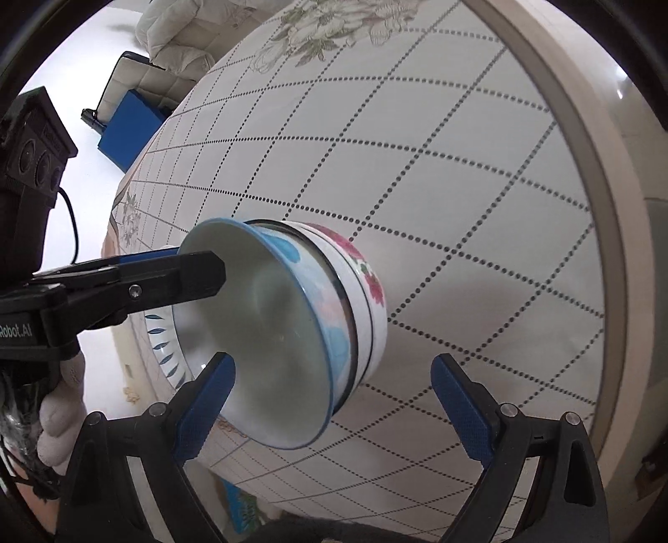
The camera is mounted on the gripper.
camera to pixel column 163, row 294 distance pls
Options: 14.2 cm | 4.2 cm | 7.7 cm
7.7 cm
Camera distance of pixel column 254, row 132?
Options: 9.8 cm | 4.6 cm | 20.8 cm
20.8 cm
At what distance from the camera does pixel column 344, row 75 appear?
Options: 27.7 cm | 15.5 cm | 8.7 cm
15.5 cm
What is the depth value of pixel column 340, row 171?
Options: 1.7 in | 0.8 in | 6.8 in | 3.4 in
6.8 in
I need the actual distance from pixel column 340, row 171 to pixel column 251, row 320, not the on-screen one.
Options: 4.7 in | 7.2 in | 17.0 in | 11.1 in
4.7 in
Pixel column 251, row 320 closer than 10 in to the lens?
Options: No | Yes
Yes
